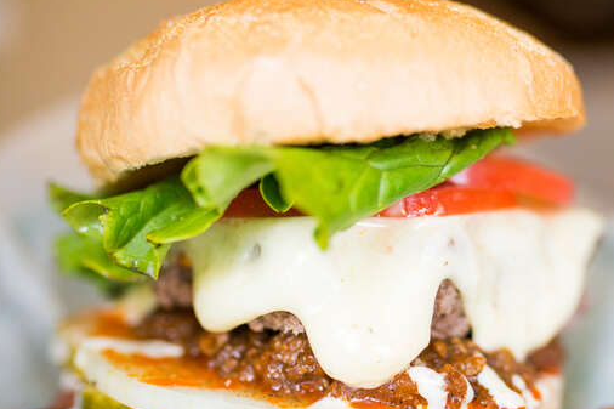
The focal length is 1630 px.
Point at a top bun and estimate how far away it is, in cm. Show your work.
Location: (318, 77)
Edges: (85, 95), (566, 62)
Span in pixels = sqrt((566 - 85)^2 + (95 - 62)^2) = 482 px
Physical span: about 10.3 cm
Depth = focal length * physical span / span in pixels = 1630 * 10.3 / 482 = 34.8 cm
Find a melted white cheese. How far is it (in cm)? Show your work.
Location: (397, 282)
Edges: (193, 289), (583, 274)
Span in pixels = sqrt((583 - 193)^2 + (289 - 274)^2) = 390 px
Physical span: about 8.8 cm
Depth = focal length * physical span / span in pixels = 1630 * 8.8 / 390 = 36.8 cm
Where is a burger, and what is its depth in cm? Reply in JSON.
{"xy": [317, 287], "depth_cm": 36.1}
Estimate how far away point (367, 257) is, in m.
0.363
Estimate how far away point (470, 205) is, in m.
0.383
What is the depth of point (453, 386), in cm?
36.7
